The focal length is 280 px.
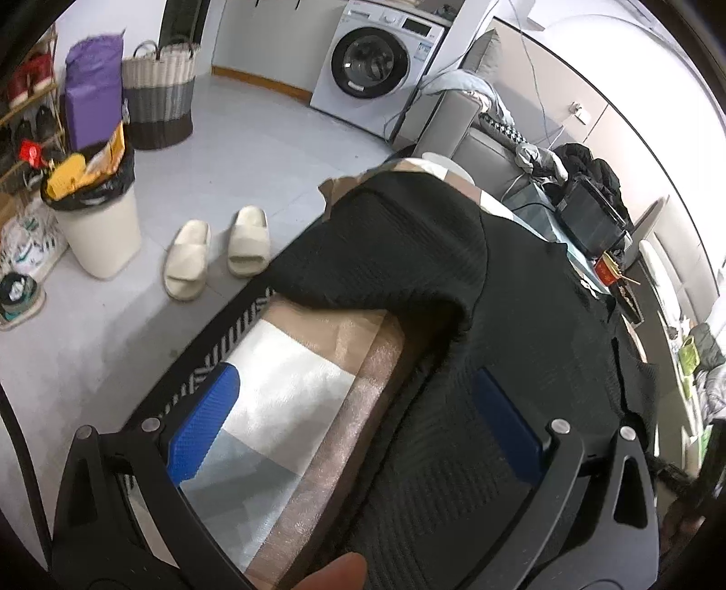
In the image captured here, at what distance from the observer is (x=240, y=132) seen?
1.363m

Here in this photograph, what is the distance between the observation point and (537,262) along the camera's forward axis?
30.9 cm

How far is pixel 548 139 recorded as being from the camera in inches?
67.59

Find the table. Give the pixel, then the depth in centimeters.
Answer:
(291, 386), 15.7 centimeters

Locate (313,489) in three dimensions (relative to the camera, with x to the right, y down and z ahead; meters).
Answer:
(-0.023, 0.111, 0.123)

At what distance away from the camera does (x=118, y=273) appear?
0.664 meters

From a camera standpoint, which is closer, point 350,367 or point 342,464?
point 342,464

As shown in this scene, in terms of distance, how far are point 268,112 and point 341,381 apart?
6.656ft

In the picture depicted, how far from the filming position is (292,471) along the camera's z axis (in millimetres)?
126

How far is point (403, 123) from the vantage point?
63.50 inches

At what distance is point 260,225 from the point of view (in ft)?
2.925

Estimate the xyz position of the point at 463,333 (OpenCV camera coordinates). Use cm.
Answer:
(7.4, 3.3, 18.2)

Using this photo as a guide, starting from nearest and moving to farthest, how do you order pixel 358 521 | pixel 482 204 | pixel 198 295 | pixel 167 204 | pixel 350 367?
pixel 358 521, pixel 350 367, pixel 482 204, pixel 198 295, pixel 167 204

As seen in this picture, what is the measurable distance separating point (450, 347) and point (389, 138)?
1909 mm

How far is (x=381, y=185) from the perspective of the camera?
0.299 m

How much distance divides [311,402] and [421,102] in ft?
5.797

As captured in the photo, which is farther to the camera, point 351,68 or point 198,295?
point 351,68

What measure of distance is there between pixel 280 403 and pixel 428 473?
9.4 cm
